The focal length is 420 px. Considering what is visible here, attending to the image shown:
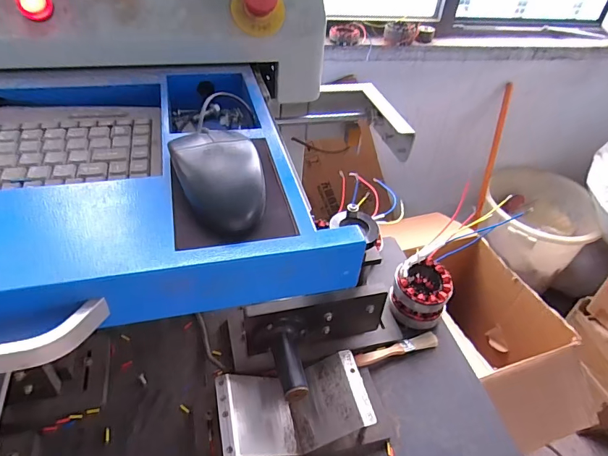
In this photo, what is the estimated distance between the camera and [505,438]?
21.59 inches

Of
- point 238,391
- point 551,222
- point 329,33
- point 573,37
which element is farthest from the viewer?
point 551,222

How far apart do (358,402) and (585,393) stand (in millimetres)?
791

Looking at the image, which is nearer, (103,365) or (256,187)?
(256,187)

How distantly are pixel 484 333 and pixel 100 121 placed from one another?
48.58 inches

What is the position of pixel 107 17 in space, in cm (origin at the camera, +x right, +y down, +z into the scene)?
(-20.4, -21.9, 43.4)

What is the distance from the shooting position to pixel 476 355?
1.04 m

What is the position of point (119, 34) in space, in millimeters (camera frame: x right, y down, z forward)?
(-194, -203, 438)

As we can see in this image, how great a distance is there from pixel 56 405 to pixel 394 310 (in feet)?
1.60

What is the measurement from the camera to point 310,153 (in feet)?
4.67

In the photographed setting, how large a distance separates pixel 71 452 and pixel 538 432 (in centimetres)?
94.9

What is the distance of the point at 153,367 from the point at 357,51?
1.03 metres

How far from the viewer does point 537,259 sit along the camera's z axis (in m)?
1.41

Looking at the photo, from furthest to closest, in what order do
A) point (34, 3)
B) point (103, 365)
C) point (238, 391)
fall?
point (103, 365) → point (238, 391) → point (34, 3)

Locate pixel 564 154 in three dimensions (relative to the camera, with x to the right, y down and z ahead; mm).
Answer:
(1092, -308, 1756)

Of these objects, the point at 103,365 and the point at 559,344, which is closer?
the point at 103,365

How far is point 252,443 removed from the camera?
479 millimetres

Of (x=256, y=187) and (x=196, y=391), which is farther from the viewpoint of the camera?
(x=196, y=391)

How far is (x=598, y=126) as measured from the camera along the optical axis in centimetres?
164.8

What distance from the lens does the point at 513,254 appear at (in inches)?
55.56

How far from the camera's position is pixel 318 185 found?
1493mm

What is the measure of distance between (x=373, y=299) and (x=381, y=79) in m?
0.92

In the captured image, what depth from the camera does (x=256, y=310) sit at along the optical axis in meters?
0.52
